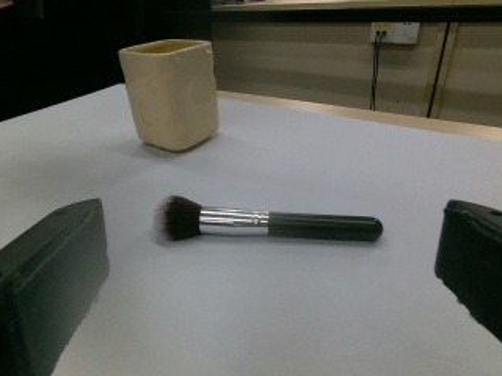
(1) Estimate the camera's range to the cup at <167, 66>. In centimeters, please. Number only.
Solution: 33.4
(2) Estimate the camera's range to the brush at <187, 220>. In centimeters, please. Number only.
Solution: 25.0
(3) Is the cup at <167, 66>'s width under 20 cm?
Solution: Yes.
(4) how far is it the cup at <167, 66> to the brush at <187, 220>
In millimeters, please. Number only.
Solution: 169
